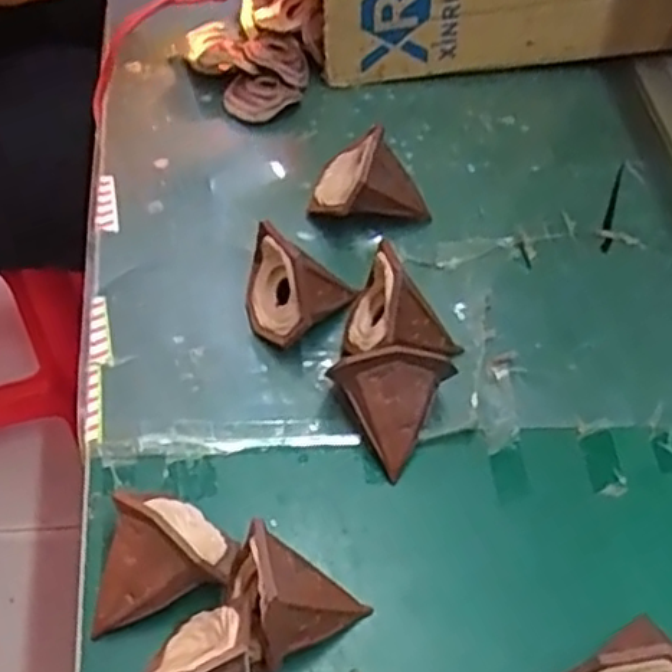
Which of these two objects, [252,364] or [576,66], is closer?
[252,364]

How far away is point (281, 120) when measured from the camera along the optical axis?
23.83 inches

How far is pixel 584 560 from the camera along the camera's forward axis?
0.437 metres

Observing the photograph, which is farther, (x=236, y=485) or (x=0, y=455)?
(x=0, y=455)

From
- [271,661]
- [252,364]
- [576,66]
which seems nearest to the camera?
[271,661]

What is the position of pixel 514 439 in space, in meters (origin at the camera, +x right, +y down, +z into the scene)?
(0.096, 0.056, 0.471)

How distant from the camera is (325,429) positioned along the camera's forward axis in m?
0.463

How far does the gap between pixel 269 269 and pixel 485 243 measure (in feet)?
0.482

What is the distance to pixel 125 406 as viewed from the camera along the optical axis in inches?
18.16

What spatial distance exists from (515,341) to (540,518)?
4.32 inches

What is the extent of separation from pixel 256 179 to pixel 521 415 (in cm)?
23.1

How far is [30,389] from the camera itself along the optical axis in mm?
1094

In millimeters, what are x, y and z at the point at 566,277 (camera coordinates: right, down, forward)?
(141, -36, 546)

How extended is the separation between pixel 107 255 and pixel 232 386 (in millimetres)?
122

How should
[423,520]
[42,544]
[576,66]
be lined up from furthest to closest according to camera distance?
[42,544]
[576,66]
[423,520]

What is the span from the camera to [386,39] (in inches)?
24.23

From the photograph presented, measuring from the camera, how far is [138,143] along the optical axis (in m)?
0.582

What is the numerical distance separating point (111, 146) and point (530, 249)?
11.07 inches

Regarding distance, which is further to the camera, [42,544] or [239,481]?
[42,544]

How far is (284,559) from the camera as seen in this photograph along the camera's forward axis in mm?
371

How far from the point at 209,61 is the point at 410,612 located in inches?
15.85

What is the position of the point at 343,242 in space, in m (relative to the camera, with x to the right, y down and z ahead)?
(0.004, -0.058, 0.543)

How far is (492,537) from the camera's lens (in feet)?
1.445
